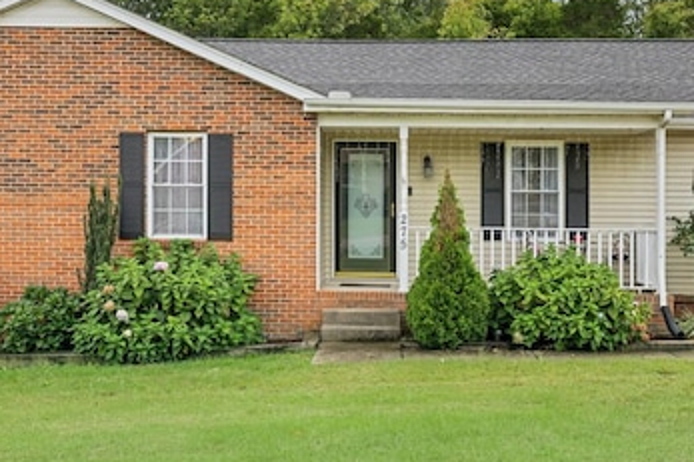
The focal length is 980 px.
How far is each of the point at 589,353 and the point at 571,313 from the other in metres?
0.50

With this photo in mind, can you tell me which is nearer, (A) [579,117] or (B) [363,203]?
(A) [579,117]

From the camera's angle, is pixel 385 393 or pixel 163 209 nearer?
pixel 385 393

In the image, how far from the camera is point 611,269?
39.6 feet

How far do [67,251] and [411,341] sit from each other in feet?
14.6

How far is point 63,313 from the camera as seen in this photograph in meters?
11.9

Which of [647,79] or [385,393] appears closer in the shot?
[385,393]

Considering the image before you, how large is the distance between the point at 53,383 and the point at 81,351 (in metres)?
1.27

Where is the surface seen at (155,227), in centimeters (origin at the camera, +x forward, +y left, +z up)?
(1250, 244, 5)

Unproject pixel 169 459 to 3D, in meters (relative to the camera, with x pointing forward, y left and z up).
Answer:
(6.65, 1.21, -1.55)

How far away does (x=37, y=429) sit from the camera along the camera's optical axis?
312 inches

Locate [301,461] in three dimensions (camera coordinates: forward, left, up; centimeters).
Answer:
(649, 30, -153)

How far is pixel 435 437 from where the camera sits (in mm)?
7085

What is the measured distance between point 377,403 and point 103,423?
7.59 ft

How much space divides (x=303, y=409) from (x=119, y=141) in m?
5.35

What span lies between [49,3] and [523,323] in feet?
23.0

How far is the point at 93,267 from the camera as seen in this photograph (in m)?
12.0

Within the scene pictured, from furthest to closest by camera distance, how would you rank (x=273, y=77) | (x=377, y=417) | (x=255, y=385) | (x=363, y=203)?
(x=363, y=203) > (x=273, y=77) > (x=255, y=385) > (x=377, y=417)

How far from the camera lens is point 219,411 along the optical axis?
333 inches

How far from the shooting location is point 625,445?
22.3ft

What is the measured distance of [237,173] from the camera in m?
12.3

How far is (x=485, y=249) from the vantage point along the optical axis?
13.6m

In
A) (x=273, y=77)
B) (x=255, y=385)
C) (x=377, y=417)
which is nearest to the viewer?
(x=377, y=417)
